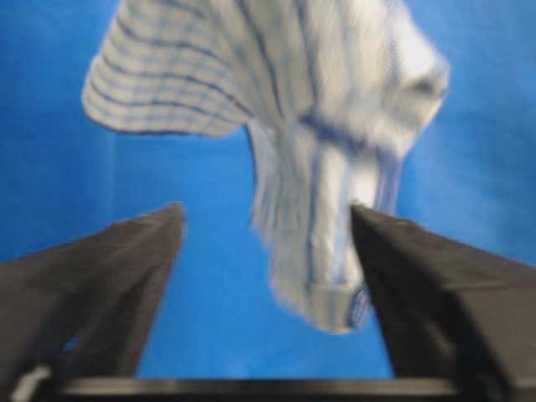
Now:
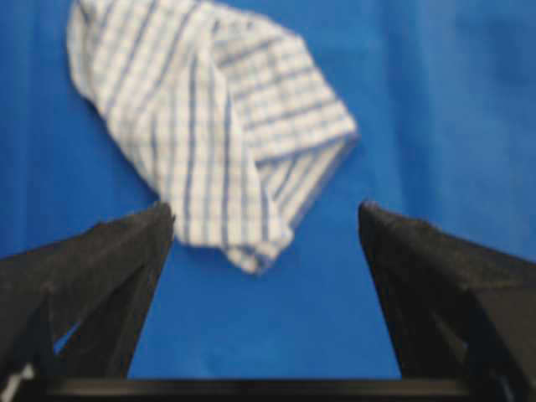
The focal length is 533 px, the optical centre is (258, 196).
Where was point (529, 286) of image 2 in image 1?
on the gripper
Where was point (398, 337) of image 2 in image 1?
on the gripper
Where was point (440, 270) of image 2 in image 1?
on the gripper
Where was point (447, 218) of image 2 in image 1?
hidden
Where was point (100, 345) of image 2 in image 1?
on the gripper
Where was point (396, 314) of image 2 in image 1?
on the gripper
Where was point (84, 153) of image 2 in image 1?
hidden
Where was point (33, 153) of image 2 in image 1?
hidden
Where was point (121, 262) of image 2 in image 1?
on the gripper
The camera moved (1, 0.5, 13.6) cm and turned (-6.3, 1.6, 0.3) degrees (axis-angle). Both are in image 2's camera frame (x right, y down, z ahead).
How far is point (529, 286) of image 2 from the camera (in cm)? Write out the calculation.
Match in image 1: it moves with the camera, so can't triangulate
Depth: about 9.2 cm
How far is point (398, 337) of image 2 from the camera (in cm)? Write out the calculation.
Match in image 1: it moves with the camera, so can't triangulate
Depth: about 13.1 cm
